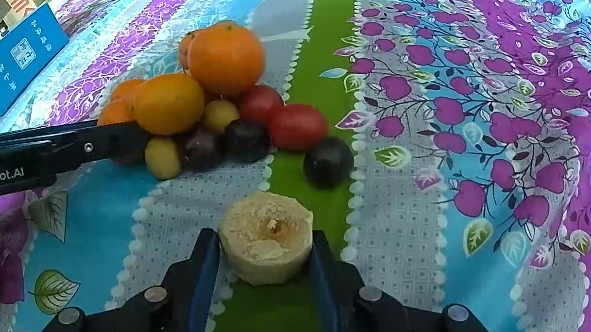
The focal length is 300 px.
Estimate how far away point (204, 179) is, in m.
0.17
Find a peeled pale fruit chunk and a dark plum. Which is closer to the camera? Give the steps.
Peeled pale fruit chunk: at (265, 244), depth: about 10.6 cm
Dark plum: at (326, 161), depth: about 13.9 cm
Compare the depths: 10.6 < 13.9
Answer: peeled pale fruit chunk
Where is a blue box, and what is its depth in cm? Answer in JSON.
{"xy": [22, 58], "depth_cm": 30.4}
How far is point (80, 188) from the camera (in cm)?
17.9
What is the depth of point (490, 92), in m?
0.16
